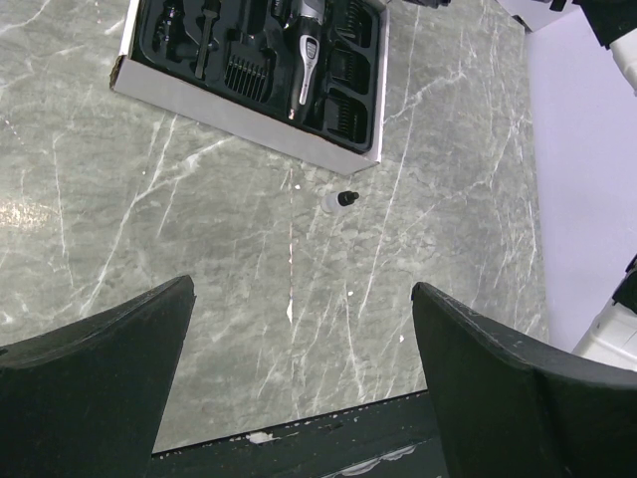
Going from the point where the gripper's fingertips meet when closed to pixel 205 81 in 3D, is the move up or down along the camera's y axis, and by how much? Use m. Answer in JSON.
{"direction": "up", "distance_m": 0.156}

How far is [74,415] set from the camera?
0.08 m

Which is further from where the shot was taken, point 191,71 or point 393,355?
point 393,355

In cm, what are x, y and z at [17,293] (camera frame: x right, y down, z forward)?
(-22.4, 3.9, 28.8)

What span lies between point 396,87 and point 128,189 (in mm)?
403

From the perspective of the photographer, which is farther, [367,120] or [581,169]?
[581,169]

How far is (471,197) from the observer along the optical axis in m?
0.65

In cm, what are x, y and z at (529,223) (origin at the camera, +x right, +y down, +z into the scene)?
(41.6, -3.5, 75.8)

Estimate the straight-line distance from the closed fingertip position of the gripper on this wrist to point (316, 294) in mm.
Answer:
299

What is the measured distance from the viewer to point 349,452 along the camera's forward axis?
44.7 centimetres

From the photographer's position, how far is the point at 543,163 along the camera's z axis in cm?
82.0

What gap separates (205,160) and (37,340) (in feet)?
1.05

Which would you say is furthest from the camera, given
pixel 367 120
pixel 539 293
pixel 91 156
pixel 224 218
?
pixel 539 293

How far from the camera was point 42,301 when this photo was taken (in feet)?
0.97

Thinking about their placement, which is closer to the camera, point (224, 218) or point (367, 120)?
point (224, 218)

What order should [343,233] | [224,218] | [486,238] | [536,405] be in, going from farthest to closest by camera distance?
[486,238] > [343,233] > [224,218] > [536,405]

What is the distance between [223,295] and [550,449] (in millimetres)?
344

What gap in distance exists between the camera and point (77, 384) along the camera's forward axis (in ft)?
0.26

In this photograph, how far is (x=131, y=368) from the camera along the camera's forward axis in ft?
0.33

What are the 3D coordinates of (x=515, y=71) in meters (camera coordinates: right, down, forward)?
(0.407, -0.350, 0.792)

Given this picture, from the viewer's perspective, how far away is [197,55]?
33.5 cm

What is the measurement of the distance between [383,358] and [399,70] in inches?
16.16

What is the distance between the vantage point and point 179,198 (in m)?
0.36

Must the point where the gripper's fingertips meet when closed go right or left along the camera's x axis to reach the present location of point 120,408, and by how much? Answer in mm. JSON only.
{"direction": "left", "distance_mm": 43}

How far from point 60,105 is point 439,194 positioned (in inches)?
19.32

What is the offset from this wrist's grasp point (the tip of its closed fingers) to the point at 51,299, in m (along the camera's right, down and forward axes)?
(-0.201, 0.027, 0.150)

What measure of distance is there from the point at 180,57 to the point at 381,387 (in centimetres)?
42.5
